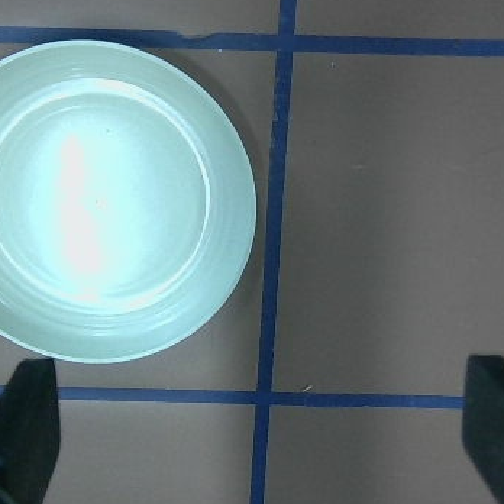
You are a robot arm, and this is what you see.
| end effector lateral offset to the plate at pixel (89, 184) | left 9.3 cm |
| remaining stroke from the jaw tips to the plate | 26.1 cm |
